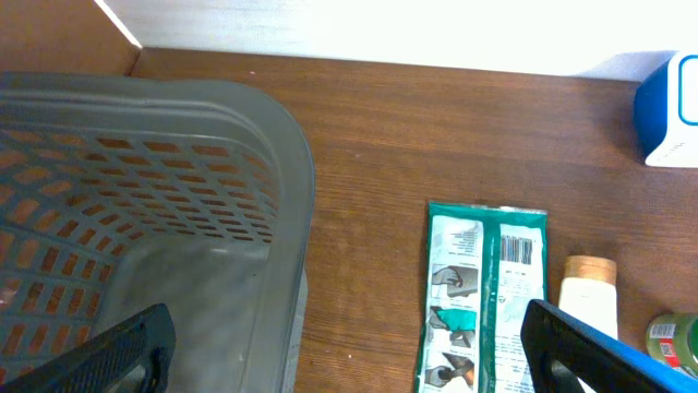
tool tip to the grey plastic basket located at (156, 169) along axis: 17.7 cm
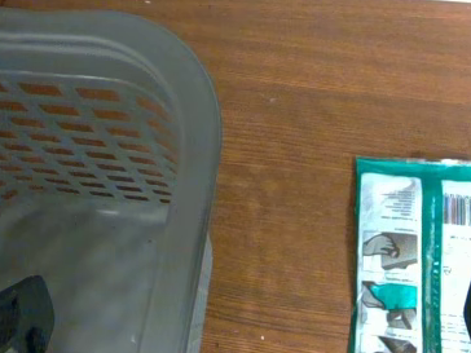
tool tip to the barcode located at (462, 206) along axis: 28.0 cm
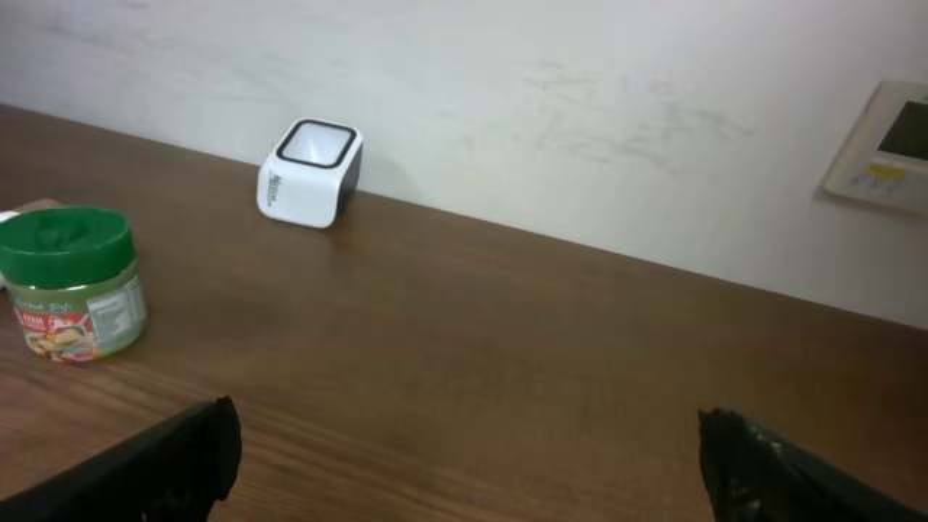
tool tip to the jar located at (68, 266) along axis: 17.4 cm
